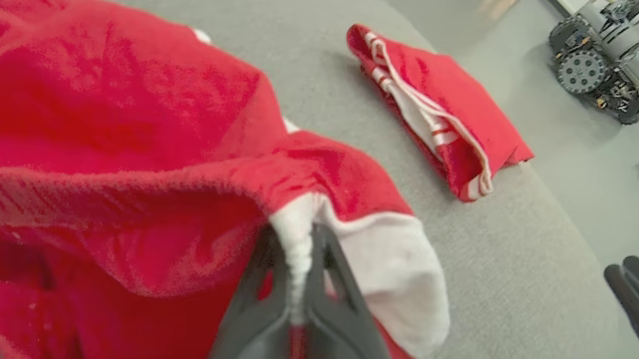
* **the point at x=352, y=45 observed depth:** 412mm
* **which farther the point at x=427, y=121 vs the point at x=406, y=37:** the point at x=406, y=37
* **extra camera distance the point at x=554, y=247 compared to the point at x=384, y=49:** 79mm
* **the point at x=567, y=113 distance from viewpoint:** 2442mm
